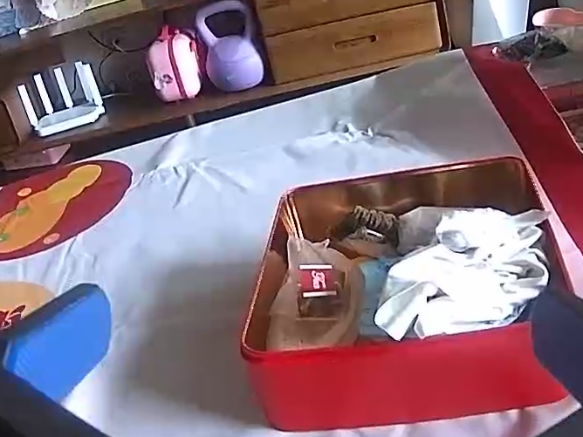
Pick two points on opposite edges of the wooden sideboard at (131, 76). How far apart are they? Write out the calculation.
Real size ≈ 40.3 cm
Opposite edges: (111, 5), (147, 129)
Size in pixels = sqrt((147 - 111)^2 + (129 - 5)^2) = 129 px
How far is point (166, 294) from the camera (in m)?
0.513
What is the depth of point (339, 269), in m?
0.402
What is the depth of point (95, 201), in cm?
70.4
